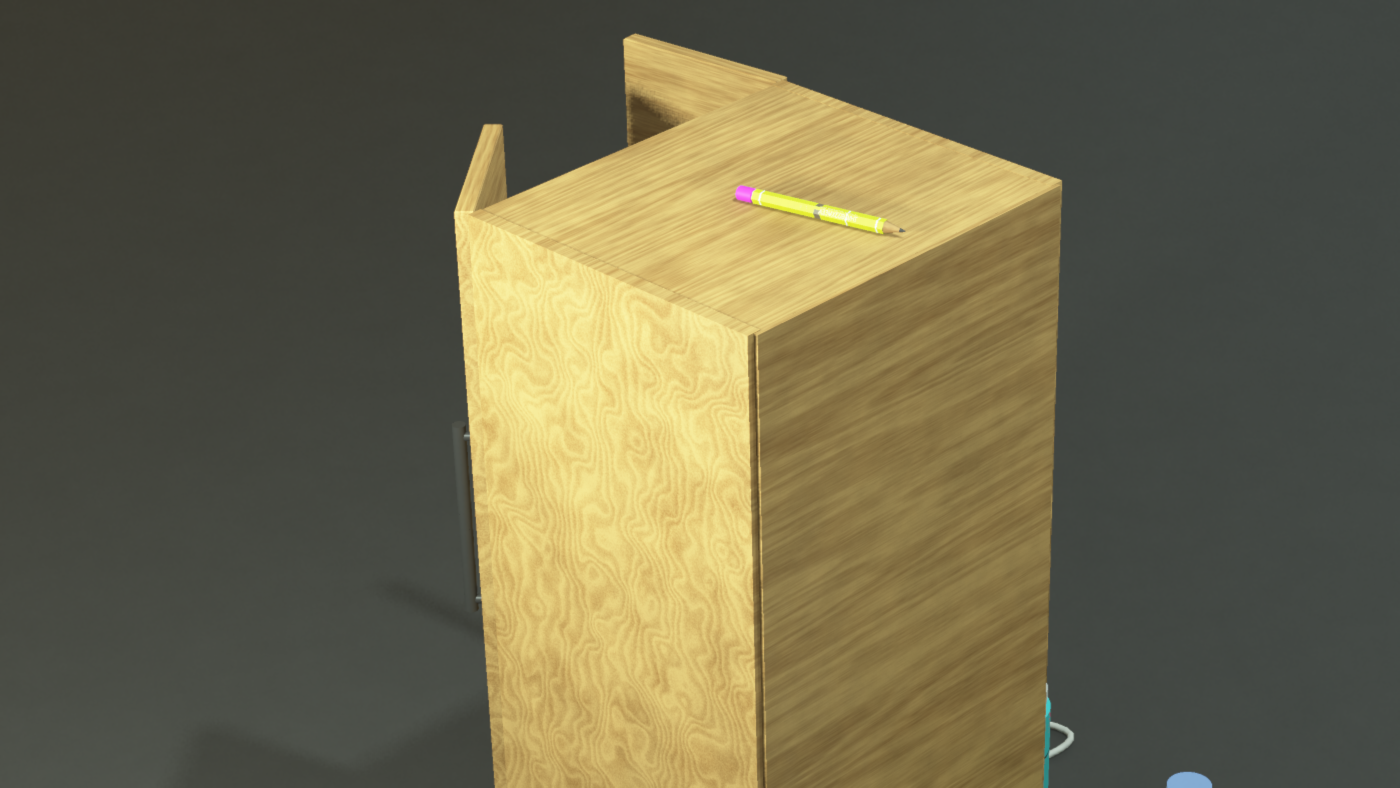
Pixel (786, 190) further away than pixel (34, 565)? -> No
The pencil at (816, 210) further away than pixel (1318, 81)? -> No
Pixel (1358, 303) further away than pixel (1068, 738)? -> Yes
Pixel (1214, 290) further away than pixel (710, 194)? -> Yes
Measure pixel (710, 194) to pixel (1214, 290), straight line. -> 139 cm
